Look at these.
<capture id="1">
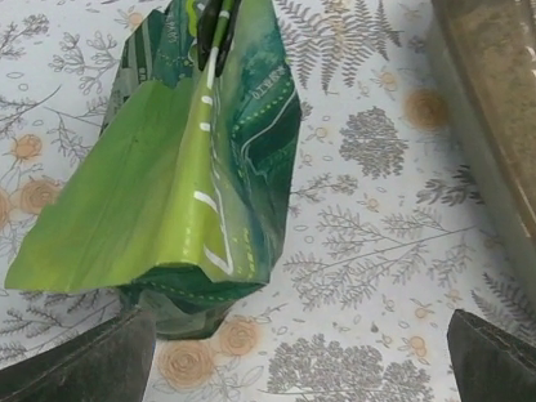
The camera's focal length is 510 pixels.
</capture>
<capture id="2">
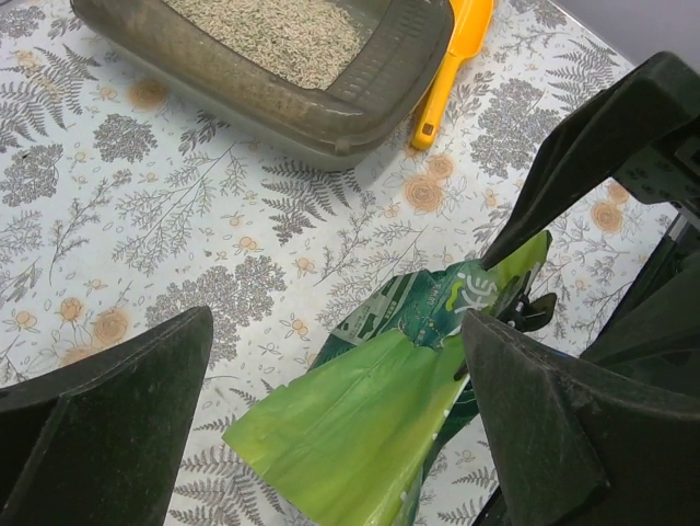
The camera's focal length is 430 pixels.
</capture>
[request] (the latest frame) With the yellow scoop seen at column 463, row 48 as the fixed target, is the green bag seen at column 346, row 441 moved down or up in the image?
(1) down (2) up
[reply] (2) up
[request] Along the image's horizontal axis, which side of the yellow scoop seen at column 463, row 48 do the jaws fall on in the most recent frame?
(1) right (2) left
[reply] (2) left
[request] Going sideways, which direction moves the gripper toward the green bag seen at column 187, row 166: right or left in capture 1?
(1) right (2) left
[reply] (2) left
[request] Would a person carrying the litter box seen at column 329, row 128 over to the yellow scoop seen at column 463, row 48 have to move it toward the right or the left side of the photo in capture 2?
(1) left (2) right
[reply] (2) right
